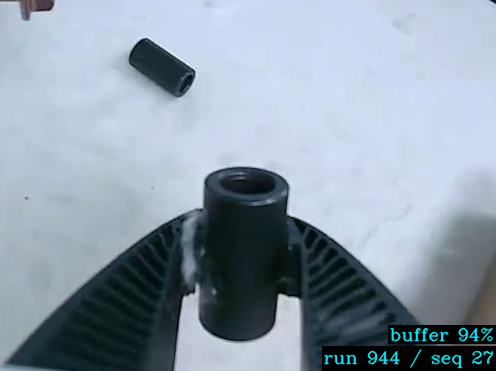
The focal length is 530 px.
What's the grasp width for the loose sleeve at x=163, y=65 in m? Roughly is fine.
0.02 meters
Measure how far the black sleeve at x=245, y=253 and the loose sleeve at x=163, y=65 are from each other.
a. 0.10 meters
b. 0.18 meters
b
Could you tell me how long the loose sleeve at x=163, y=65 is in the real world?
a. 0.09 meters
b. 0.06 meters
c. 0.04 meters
c
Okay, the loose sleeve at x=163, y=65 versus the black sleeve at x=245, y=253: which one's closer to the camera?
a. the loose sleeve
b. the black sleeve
b
